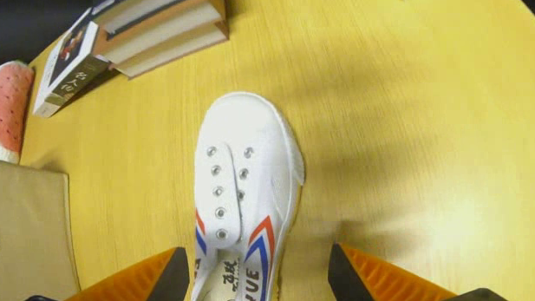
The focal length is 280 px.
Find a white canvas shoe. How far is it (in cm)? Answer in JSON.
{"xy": [250, 173], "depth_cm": 21.7}
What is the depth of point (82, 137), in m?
0.397
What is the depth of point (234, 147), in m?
0.228
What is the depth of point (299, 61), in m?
0.277
